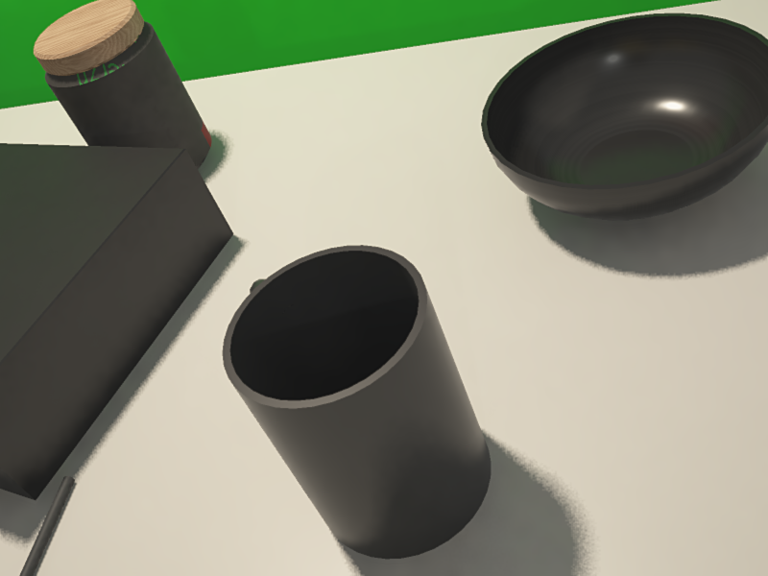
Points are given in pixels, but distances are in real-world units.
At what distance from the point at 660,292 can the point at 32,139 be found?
0.540 m

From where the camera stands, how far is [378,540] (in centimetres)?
33.5

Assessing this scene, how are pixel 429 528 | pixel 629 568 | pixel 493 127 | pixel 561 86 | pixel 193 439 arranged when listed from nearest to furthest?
1. pixel 629 568
2. pixel 429 528
3. pixel 193 439
4. pixel 493 127
5. pixel 561 86

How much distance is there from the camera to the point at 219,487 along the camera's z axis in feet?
1.303

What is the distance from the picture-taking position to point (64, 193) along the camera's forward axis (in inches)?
19.49

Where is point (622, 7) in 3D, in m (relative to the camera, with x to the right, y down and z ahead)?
(0.212, -0.250, 0.772)

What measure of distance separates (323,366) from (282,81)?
1.153ft

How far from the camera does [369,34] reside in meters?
0.855

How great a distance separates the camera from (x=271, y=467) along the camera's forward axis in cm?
39.6

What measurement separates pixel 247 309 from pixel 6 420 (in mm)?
160

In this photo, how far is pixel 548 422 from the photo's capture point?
1.205 feet

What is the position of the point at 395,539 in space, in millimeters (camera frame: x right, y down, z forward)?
(4, 96, 333)

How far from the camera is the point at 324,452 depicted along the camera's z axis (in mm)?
296

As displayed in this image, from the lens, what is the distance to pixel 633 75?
489 mm

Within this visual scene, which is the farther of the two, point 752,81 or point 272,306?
point 752,81

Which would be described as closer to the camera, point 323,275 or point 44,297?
point 323,275

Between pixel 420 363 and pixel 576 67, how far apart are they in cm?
27.1

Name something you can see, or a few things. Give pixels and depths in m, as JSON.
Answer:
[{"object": "bowl", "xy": [632, 114], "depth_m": 0.488}, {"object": "jar", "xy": [119, 81], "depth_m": 0.536}]
